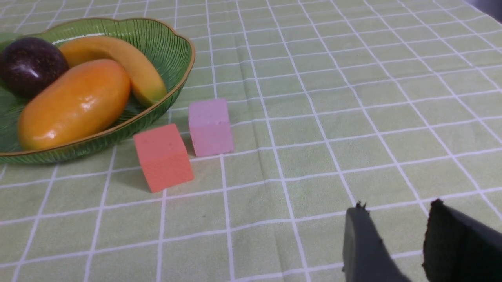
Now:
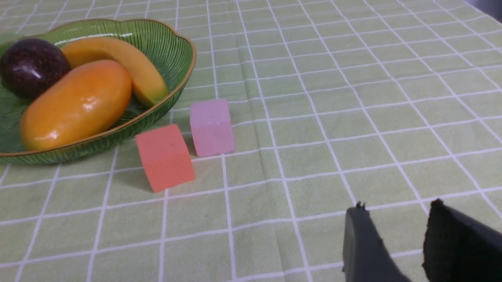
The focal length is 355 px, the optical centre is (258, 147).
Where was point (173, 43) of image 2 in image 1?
[171, 42]
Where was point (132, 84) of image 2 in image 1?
[131, 84]
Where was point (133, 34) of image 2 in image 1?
[132, 33]
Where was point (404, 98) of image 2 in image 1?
[403, 98]
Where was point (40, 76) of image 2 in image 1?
[37, 76]
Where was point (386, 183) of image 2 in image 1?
[385, 183]
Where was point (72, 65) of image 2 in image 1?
[70, 65]
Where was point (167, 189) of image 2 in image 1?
[165, 189]
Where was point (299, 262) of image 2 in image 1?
[298, 263]
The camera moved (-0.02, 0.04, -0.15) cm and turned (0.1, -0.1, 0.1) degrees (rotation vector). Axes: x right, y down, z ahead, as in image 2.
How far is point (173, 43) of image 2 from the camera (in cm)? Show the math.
Same point in image 1: (171, 42)
Lens distortion: small
Corrected for the turn = (171, 42) rotated by (-0.1, 0.1, -0.1) degrees = (172, 43)
Parallax in x = 172 − 173 = -1 px, too small to triangulate
Estimated depth ≈ 41.1 cm
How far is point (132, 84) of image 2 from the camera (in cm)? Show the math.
Same point in image 1: (131, 84)
Lens distortion: small
Corrected for the turn = (131, 84) rotated by (-0.1, 0.1, -0.1) degrees = (132, 85)
Parallax in y = 85 − 84 = 1 px, too small to triangulate
Estimated depth ≈ 35.5 cm
